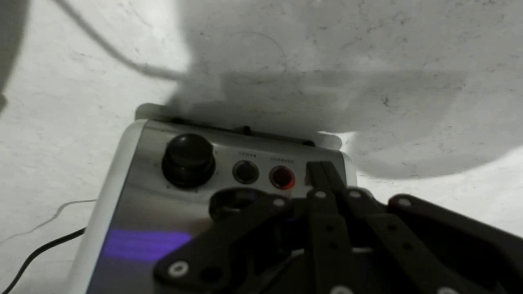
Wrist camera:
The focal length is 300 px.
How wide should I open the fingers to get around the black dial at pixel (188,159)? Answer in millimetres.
To fit around the black dial at pixel (188,159), the fingers should spread 29 millimetres.
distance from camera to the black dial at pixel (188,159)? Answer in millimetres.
Along the camera's viewing axis, the black dial at pixel (188,159) is 159 millimetres out.
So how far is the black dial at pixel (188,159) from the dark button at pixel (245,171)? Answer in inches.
The estimated distance from the dark button at pixel (245,171) to the black dial at pixel (188,159) is 1.5 inches.
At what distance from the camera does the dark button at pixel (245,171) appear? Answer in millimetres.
The dark button at pixel (245,171) sits 184 millimetres from the camera.
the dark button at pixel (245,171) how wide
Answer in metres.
The dark button at pixel (245,171) measures 0.016 metres across.
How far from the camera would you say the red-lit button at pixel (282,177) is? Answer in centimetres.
The red-lit button at pixel (282,177) appears at a camera distance of 18.9 centimetres.
